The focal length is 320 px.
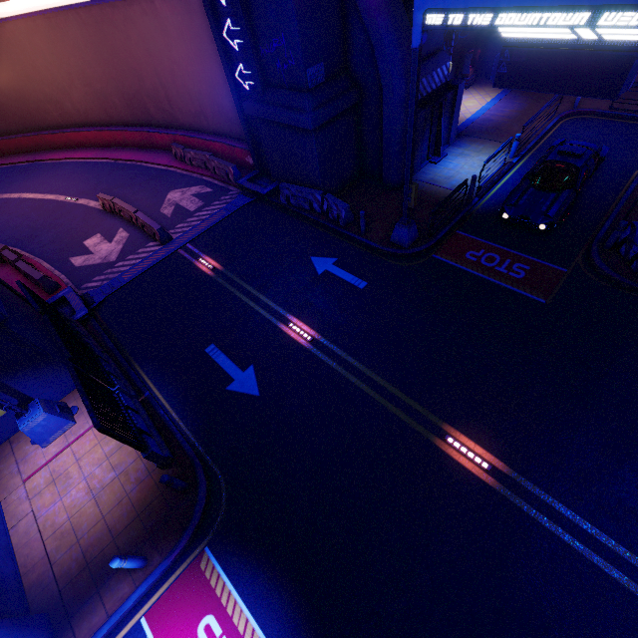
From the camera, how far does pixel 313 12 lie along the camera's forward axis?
36.9 feet

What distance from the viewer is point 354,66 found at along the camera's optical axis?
13172 mm

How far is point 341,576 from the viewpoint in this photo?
23.2 feet

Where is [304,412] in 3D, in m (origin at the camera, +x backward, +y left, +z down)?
(-9.50, 0.43, 2.78)

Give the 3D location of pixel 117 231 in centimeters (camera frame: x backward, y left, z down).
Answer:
(-1742, 1102, -476)

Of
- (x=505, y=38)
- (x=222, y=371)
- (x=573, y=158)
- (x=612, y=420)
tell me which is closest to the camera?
(x=505, y=38)

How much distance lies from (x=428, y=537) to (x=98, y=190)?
25.5 m

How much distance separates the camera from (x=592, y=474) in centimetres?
749

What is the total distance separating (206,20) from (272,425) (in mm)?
17769

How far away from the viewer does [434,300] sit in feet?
37.0

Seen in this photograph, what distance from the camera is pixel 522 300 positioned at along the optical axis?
10.7 m

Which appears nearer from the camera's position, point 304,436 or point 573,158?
point 304,436

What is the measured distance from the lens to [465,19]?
23.7 feet

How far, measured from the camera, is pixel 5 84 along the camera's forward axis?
933 inches

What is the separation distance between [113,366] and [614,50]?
15165mm

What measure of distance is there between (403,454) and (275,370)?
462 cm

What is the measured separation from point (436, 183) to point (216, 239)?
10.9 metres

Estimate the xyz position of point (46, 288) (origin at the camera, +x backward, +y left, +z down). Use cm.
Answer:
(-1445, 1235, -138)

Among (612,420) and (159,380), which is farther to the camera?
(159,380)

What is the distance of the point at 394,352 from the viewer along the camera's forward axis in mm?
10258

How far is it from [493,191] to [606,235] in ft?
15.4

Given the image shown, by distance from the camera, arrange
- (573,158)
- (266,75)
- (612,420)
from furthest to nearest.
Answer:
(266,75) → (573,158) → (612,420)

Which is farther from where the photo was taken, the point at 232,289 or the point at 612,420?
the point at 232,289
